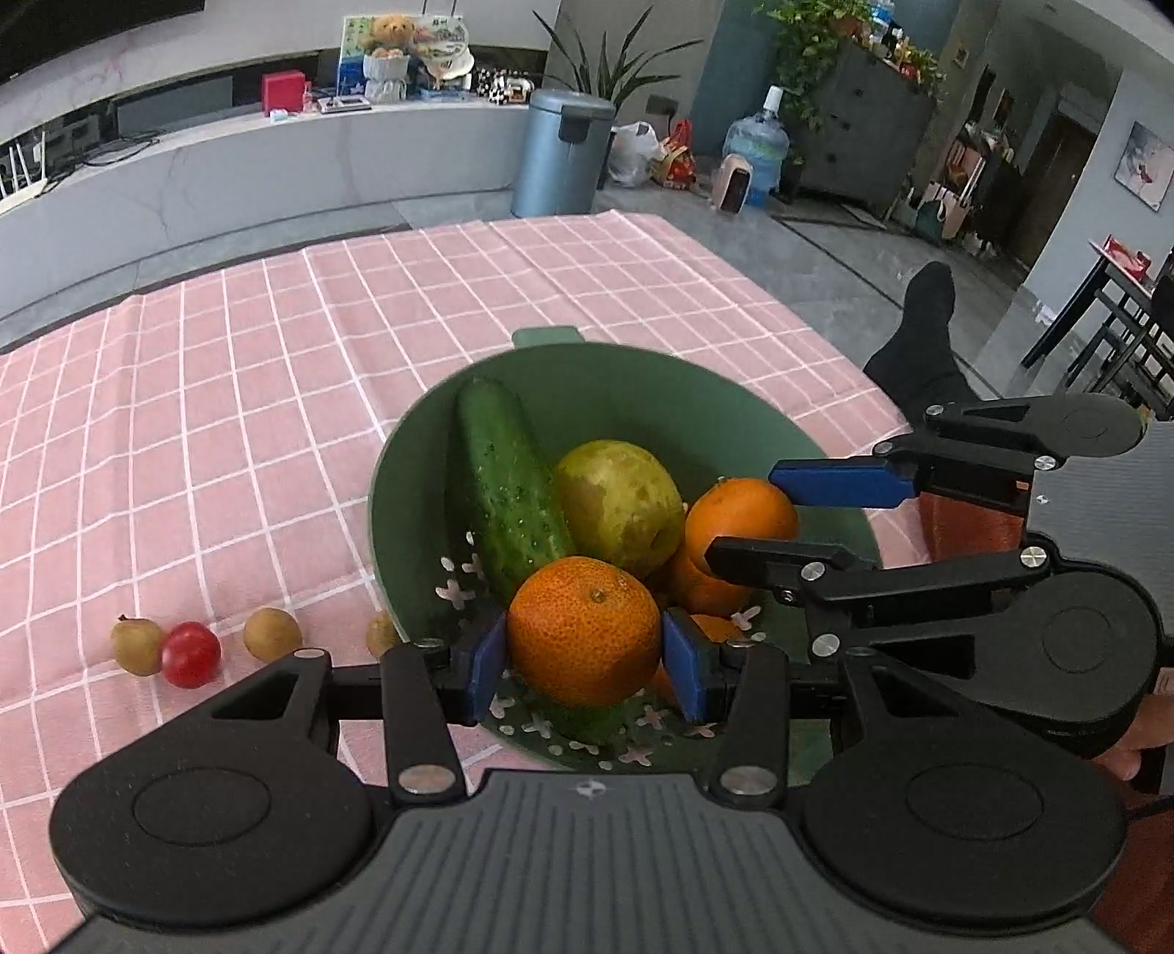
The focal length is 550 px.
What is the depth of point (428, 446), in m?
0.20
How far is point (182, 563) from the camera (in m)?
0.21
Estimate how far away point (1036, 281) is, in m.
2.86
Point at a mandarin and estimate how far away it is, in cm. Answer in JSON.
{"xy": [584, 630], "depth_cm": 13.7}
